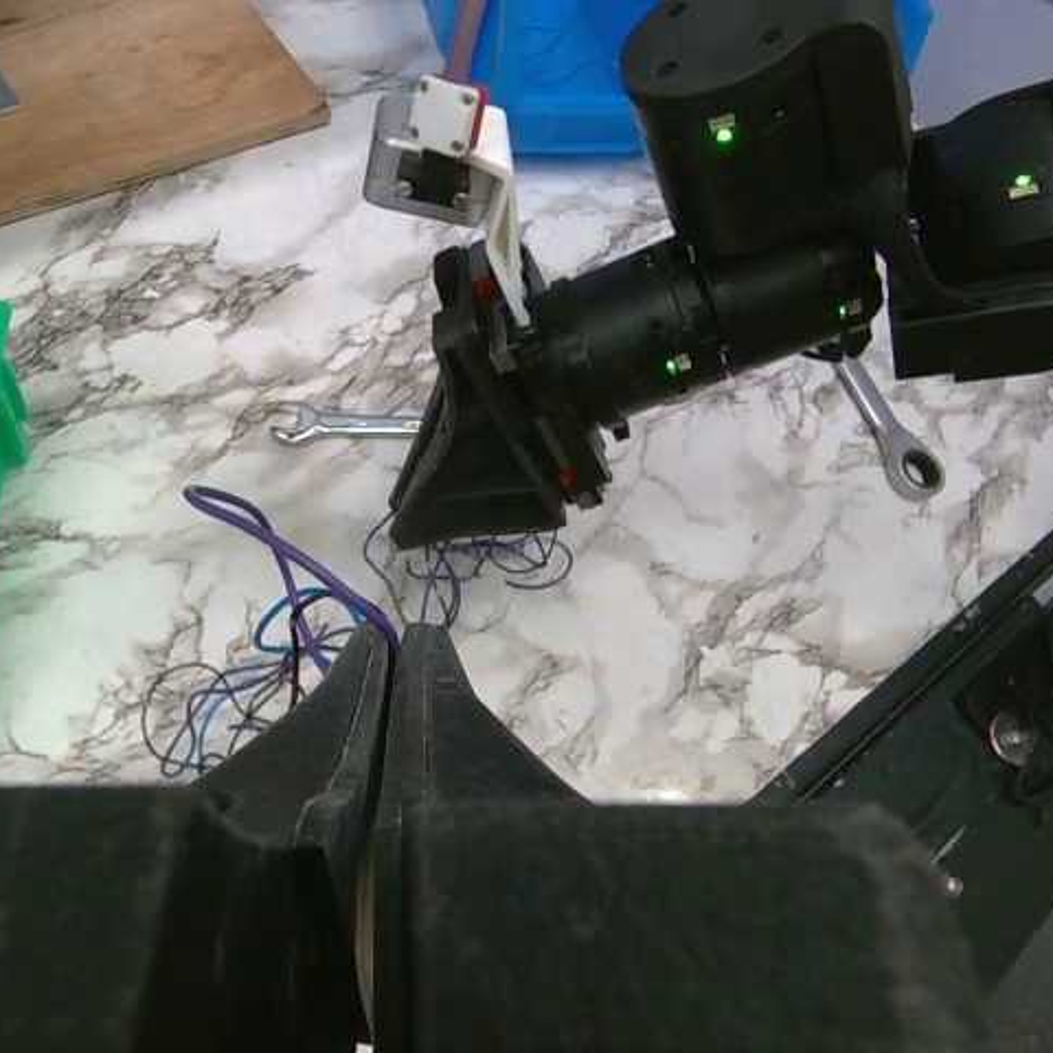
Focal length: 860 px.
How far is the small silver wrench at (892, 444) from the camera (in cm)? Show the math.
Physical span ≈ 9.4 cm
Edges: (840, 379), (932, 494)
Span in pixels = √((932 − 840)² + (494 − 379)²) = 147 px
Depth = focal length × physical span / span in pixels = 860 × 9.4 / 147 = 55.0 cm
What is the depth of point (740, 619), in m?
0.479
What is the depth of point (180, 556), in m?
0.415
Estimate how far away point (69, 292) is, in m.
0.455
